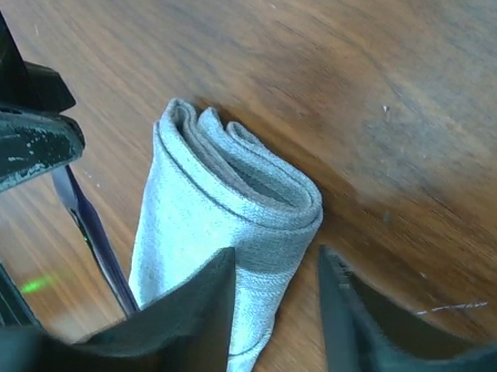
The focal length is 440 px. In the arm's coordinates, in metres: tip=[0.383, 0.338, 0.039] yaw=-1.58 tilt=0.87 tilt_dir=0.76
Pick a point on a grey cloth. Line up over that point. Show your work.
Grey cloth: pixel (220, 192)
Spot straight below the gripper: (279, 254)
Error right in the picture: about -0.018 m
Error up in the picture: about 0.022 m
Picture right, in the arm's axes = (cos(yaw), sin(yaw)) = (cos(-1.58), sin(-1.58)) = (-0.009, -1.000)
Picture up, in the arm's axes = (-sin(yaw), cos(yaw)) = (1.000, -0.009)
Move = error right * picture right + error up * picture up = -0.018 * (-0.009, -1.000) + 0.022 * (1.000, -0.009) = (0.022, 0.018) m
New position = tip + move = (0.383, 0.338) + (0.022, 0.018) = (0.405, 0.356) m
Length of the move = sqrt(0.022^2 + 0.018^2) = 0.028 m
Lined up already (within 0.02 m)? 0.028 >= 0.02, so no
